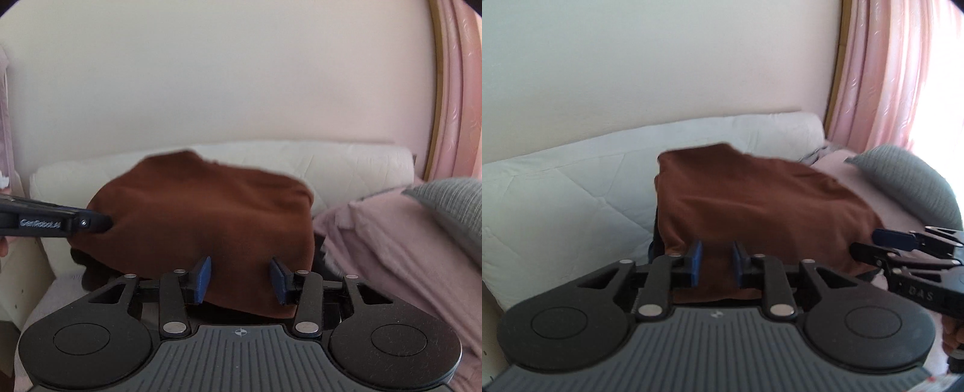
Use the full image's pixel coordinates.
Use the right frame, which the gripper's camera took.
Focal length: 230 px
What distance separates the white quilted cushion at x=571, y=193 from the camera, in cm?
32.2 centimetres

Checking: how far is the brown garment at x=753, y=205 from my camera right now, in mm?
218 millimetres

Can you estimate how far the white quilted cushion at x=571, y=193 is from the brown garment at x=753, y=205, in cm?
30.0 centimetres

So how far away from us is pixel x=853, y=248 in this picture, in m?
0.210 metres

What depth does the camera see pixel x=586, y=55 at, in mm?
367 millimetres

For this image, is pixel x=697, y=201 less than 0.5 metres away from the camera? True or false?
true

